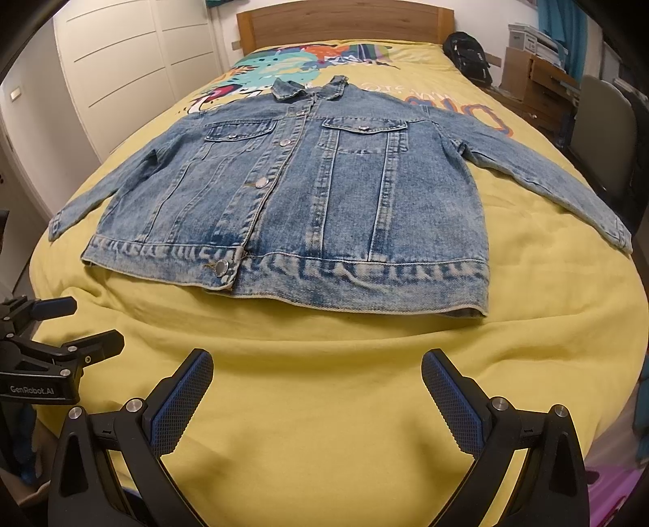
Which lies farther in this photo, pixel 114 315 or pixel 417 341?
pixel 114 315

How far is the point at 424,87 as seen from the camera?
0.531m

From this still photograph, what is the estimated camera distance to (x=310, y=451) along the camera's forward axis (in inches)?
5.30

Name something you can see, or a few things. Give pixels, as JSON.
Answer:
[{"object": "bed stand white wardrobe doors", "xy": [121, 60]}, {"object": "wooden headboard", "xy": [344, 24]}]

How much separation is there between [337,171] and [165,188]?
0.768 ft

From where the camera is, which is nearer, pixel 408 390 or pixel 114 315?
pixel 408 390

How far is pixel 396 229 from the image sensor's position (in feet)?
0.669

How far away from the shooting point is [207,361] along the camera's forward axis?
0.099m

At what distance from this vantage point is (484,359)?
15.3 centimetres

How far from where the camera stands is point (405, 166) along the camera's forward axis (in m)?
0.251

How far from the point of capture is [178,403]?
0.071 m

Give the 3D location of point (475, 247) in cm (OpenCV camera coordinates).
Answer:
(12.3, -2.3, 17.1)

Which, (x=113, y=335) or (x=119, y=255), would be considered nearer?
(x=113, y=335)

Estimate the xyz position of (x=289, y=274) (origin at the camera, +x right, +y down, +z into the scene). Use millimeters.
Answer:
(-23, -1, 188)

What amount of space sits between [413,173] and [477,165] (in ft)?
0.371

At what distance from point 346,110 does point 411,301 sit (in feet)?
1.214

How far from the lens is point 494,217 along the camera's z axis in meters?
0.211

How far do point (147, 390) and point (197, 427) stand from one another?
0.061m
